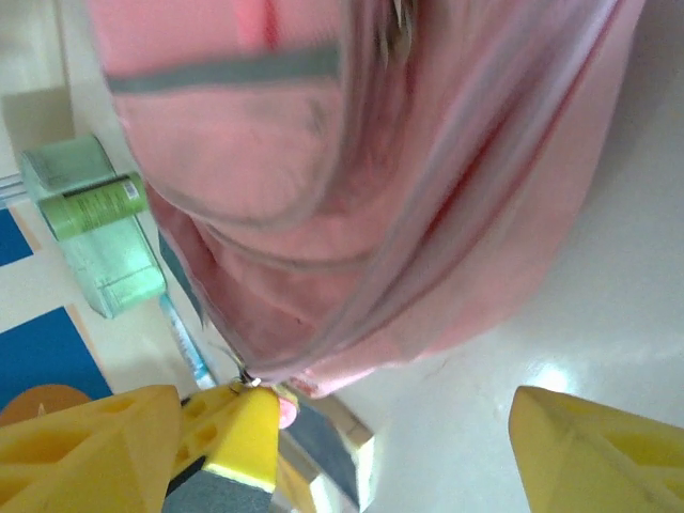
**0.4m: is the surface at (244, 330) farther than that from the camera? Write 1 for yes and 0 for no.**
0

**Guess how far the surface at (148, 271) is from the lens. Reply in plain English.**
Its depth is about 0.608m.

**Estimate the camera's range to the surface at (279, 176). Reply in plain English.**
The surface at (279, 176) sits about 0.134m away.

